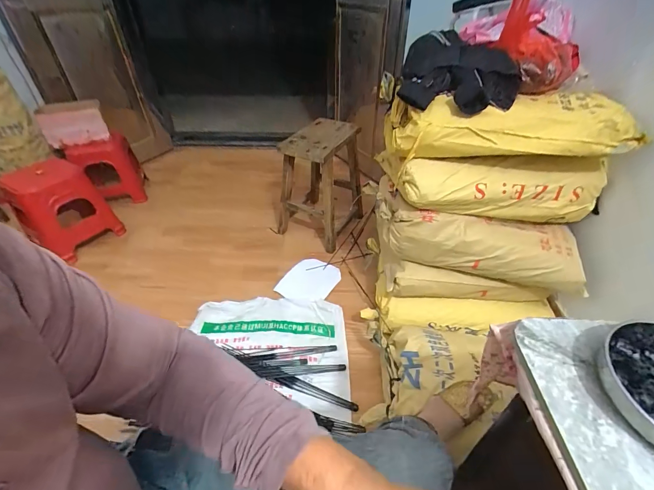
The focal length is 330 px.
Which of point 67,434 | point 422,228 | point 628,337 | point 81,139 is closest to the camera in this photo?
point 67,434

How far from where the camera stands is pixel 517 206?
101.0cm

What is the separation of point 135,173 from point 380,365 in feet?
7.460

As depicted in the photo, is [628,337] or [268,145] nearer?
[628,337]

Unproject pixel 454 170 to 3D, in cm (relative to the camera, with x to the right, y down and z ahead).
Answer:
(37.7, -22.2, 97.2)

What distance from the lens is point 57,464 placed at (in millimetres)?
177

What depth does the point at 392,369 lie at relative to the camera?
39.98 inches

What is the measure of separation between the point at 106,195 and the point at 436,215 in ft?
6.572

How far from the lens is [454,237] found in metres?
1.042

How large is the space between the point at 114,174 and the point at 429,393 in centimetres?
229.3

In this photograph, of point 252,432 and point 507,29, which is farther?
point 507,29

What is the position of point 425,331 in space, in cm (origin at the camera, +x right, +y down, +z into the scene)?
(30.9, 27.3, 103.2)

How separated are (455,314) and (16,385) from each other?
3.932 ft

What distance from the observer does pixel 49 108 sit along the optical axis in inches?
82.18

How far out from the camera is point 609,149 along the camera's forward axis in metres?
0.883

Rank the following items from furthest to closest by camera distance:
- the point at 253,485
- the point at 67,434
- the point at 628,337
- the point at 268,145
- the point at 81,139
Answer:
1. the point at 268,145
2. the point at 81,139
3. the point at 628,337
4. the point at 253,485
5. the point at 67,434

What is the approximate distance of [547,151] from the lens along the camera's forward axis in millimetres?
914

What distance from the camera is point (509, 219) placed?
1.045m

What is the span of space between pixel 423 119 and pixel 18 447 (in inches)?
36.97

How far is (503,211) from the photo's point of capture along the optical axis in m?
1.019

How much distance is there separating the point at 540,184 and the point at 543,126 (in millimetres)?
184

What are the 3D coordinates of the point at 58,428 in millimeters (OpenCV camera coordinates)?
(-149, 102, 182)

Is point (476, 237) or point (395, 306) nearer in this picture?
point (476, 237)
